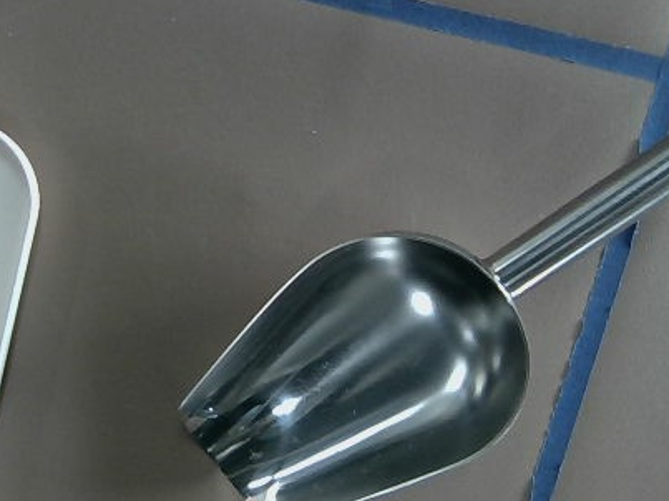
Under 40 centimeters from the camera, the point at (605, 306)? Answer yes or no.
Yes.

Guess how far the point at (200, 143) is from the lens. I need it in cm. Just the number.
32.5

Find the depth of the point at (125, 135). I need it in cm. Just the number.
32.5

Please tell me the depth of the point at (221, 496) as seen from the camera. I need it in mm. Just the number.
341

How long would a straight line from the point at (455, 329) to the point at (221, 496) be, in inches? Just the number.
5.3

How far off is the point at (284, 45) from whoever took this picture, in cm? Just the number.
32.0

